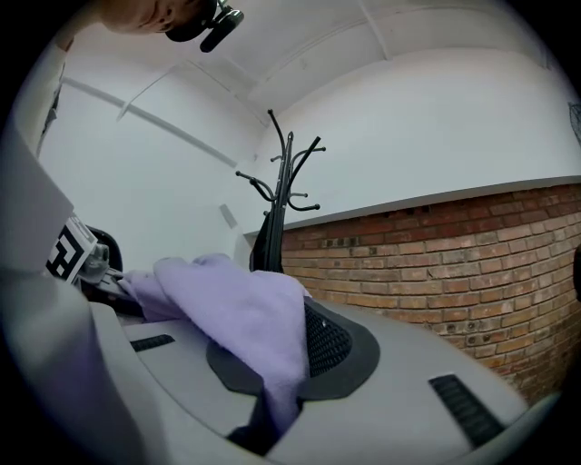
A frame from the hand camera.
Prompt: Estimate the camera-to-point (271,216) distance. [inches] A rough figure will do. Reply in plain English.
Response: The z-distance from the camera to point (271,216) is 17in.

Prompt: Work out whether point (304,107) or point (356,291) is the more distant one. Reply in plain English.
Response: Comparing point (304,107) with point (356,291), the object at greater depth is point (304,107).

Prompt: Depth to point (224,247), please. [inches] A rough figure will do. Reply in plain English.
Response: The distance between the lens and point (224,247) is 44in.

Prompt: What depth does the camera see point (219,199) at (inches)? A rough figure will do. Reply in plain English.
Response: From the viewpoint of this photo, point (219,199) is 45in away.

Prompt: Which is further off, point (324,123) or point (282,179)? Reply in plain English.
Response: From the camera's viewpoint, the farther of point (324,123) and point (282,179) is point (324,123).

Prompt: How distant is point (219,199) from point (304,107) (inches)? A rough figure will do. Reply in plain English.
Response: The distance of point (304,107) from point (219,199) is about 50in.

